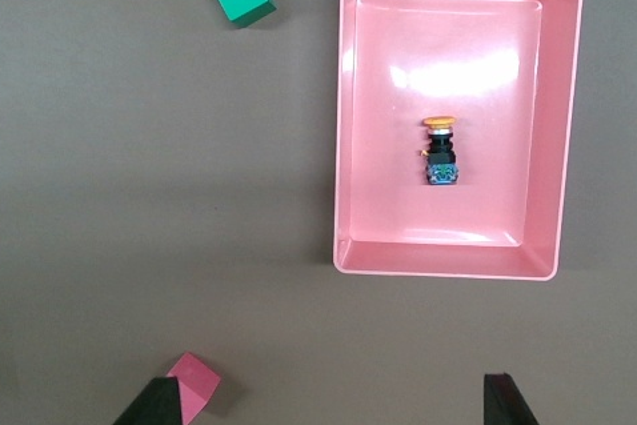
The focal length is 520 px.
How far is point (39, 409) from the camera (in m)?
0.71
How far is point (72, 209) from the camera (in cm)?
66.4
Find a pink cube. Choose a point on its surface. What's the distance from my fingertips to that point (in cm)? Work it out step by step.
Where the fingertips would meet: pixel (333, 383), depth ≈ 16.4 cm
Pink cube: pixel (196, 380), depth ≈ 65.2 cm
Ahead = object depth − fingertip depth = 65.2 − 16.4 = 48.8 cm
Right of the fingertips ≈ -20.6 cm
Down from the fingertips ≈ 17.5 cm
Total distance = √(ahead² + right² + down²) = √(48.8² + (-20.6)² + 17.5²) = 55.8 cm
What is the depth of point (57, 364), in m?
0.70
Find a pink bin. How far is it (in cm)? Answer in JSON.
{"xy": [468, 43], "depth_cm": 61.2}
